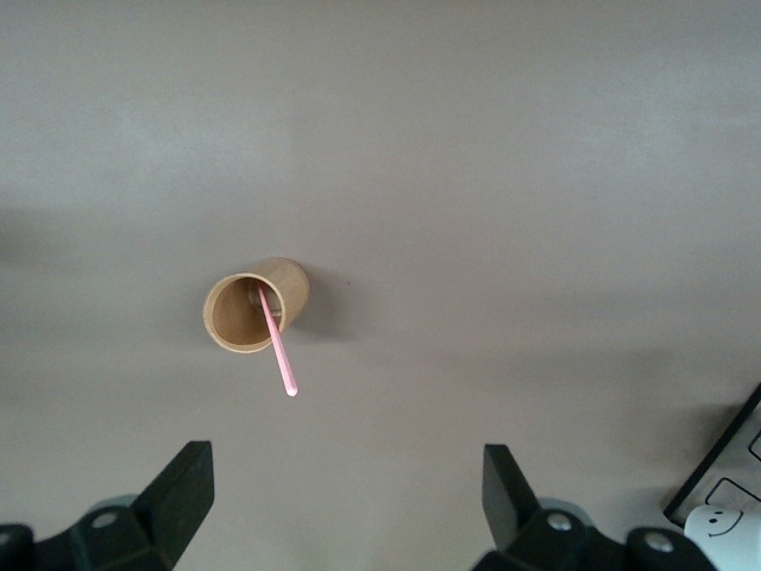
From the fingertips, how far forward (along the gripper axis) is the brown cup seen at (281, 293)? 0.29 m
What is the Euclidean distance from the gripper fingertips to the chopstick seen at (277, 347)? 0.28 m
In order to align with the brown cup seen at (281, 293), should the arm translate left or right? left
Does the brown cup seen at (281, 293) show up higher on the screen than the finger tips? yes
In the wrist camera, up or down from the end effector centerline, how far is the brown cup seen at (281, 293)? up: 0.02 m
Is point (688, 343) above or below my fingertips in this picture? above
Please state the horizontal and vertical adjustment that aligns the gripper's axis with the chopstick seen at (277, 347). left: 0.08 m and down: 0.03 m
